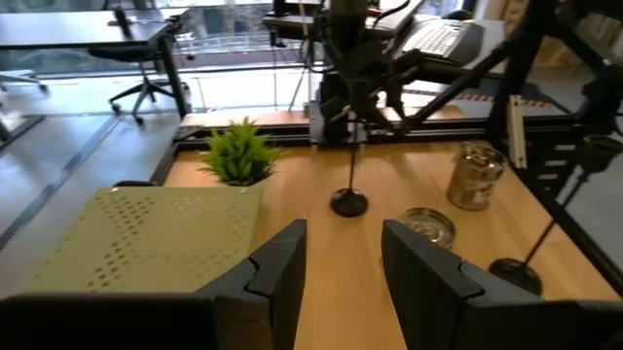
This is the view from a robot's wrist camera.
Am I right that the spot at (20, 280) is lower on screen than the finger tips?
Yes.
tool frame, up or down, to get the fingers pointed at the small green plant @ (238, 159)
Go down.
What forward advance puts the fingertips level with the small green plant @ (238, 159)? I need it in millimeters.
370 millimeters more.
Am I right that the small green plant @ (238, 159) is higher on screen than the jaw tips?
Yes.
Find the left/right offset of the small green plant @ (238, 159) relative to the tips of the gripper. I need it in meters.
About 0.128 meters to the left.
